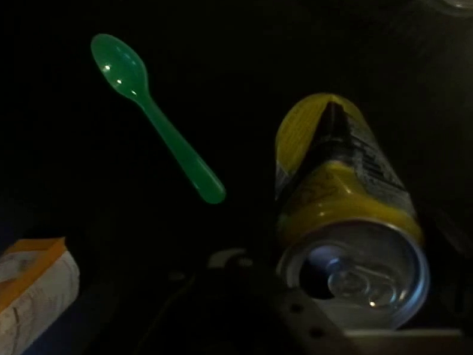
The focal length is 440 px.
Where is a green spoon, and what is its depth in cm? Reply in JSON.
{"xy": [120, 64], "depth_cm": 34.2}
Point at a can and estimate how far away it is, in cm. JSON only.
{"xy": [349, 233], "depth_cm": 14.5}
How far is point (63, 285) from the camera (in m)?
0.383
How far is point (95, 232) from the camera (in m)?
0.407
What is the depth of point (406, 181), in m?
0.355
